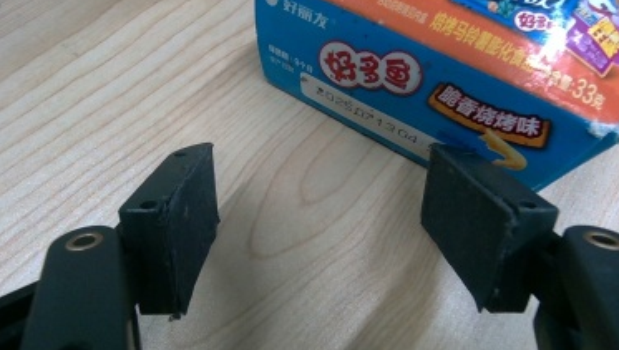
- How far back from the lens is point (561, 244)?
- 6.1 centimetres.
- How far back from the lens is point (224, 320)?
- 9.2 centimetres.
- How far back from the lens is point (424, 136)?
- 9.5 centimetres.
